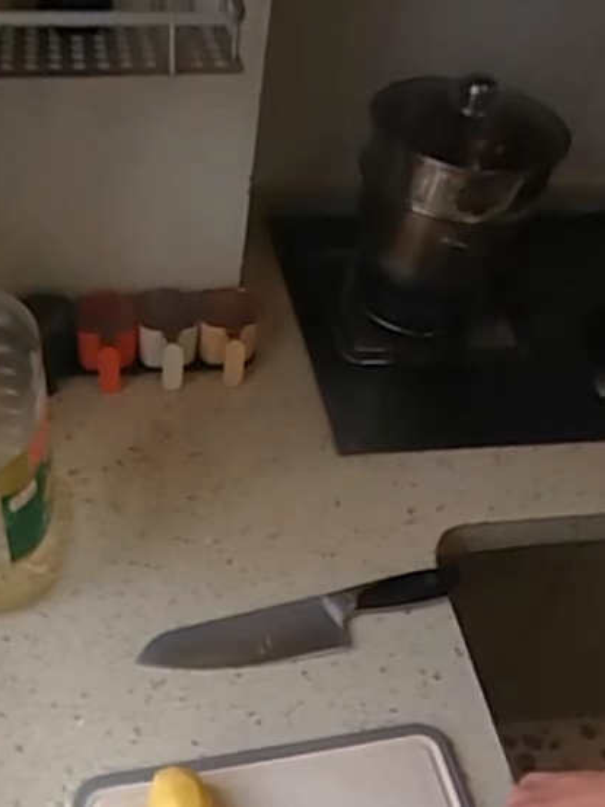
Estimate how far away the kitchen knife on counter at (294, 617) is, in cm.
70.2
